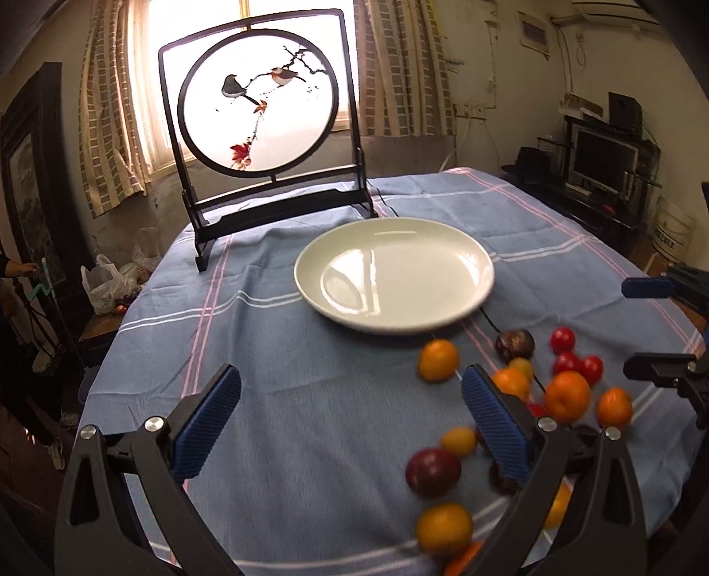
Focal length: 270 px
**Question:** Quick check: how far is the spot at <256, 92> from the spot at <263, 291> (mm)?
**Answer:** approximately 354 mm

**Question:** Quick check: how far is the spot at <496, 140> from the spot at <208, 180> (mm)?
**Answer:** approximately 1461 mm

**Question:** Quick check: how far is the spot at <442, 467> from the spot at <286, 426> (mm)?
**Answer:** approximately 130 mm

